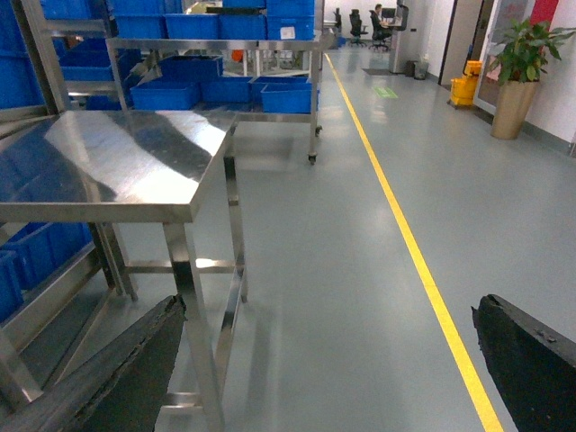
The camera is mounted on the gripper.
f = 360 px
Of pixel (33,395) and pixel (25,84), which sits deeper in the scene?
Answer:
pixel (25,84)
What's the extra depth of pixel (176,124) beyond pixel (521,368), in meters? Number only.
Answer:
0.93
whats closer to the camera pixel (193,334) or pixel (115,270)
Answer:
pixel (193,334)
Measure the straight-line distance from pixel (115,270) to pixel (176,124). Measure in meters. Number only.
Answer:
0.75
Camera distance of pixel (109,256), in meters? Number only.
Answer:
1.40
